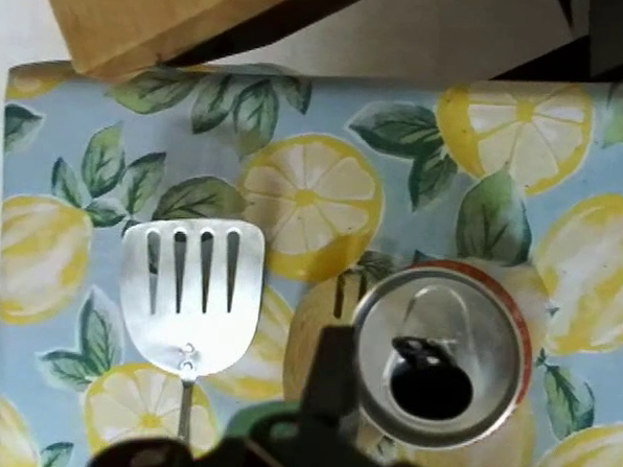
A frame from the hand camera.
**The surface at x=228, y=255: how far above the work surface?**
2.0 centimetres

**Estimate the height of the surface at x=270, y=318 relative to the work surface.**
0.0 centimetres

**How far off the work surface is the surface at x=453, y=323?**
15.2 centimetres

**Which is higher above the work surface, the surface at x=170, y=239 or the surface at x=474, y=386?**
the surface at x=474, y=386

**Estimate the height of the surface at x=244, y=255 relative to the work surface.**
2.2 centimetres

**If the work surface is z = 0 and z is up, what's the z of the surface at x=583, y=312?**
0.0 centimetres

